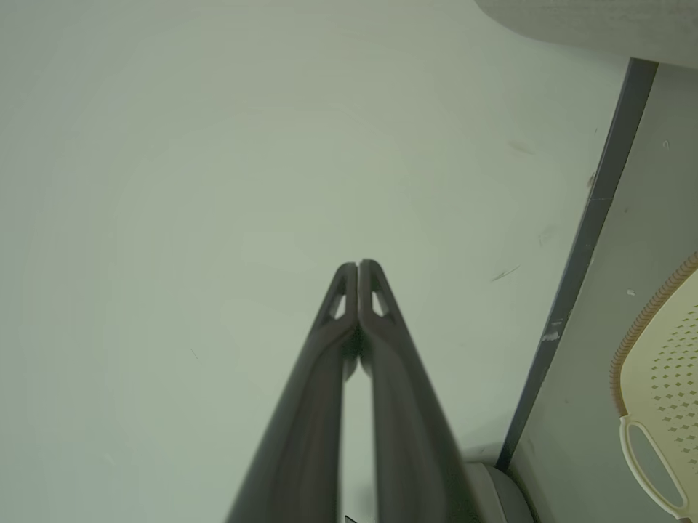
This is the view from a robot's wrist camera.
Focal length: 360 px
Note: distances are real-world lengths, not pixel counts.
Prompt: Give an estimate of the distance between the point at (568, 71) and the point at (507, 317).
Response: 47.8 centimeters.

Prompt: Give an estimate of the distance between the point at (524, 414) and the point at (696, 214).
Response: 74.3 centimeters.

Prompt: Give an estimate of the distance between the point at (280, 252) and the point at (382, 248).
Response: 17.5 centimeters.

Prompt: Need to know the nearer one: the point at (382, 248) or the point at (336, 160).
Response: The point at (336, 160).

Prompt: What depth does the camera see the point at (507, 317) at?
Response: 77.0 centimeters.

